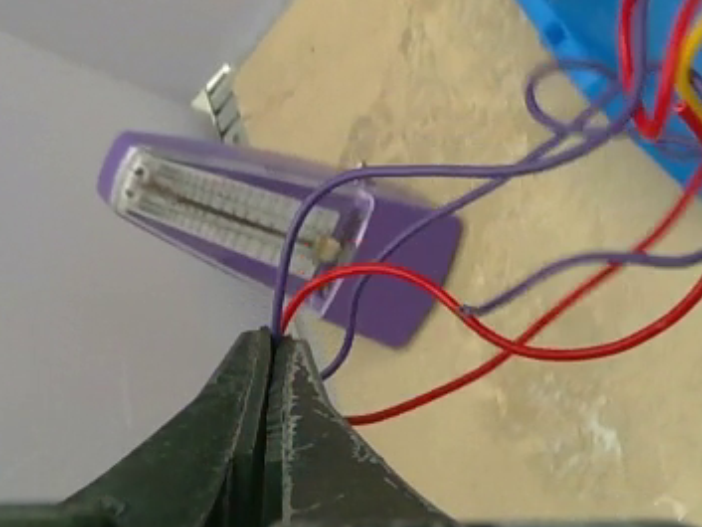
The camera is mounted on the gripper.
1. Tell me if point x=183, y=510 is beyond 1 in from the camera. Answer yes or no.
Yes
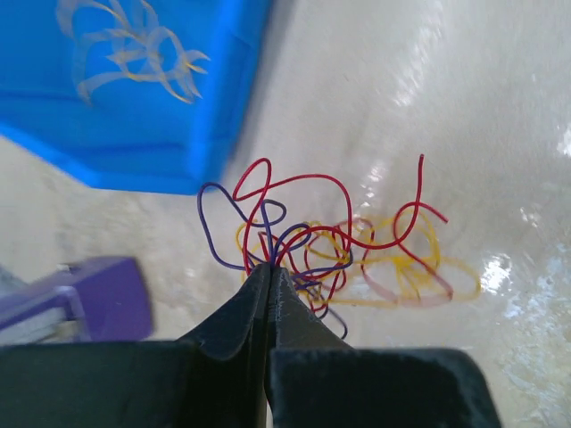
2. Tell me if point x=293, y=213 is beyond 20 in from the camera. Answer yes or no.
No
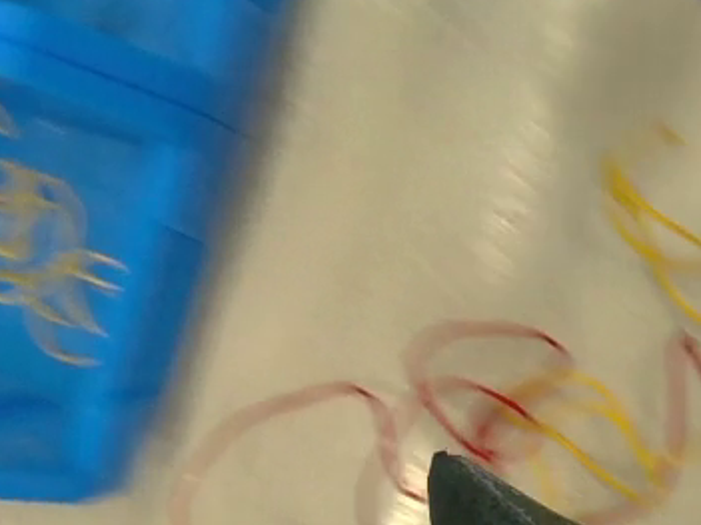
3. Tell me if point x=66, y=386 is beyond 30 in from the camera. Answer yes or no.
No
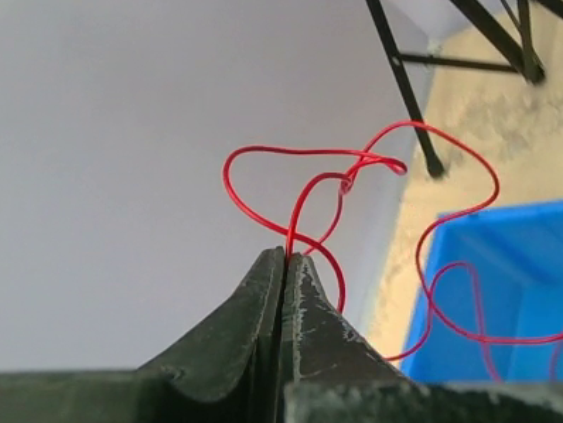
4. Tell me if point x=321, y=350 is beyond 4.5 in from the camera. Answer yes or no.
No
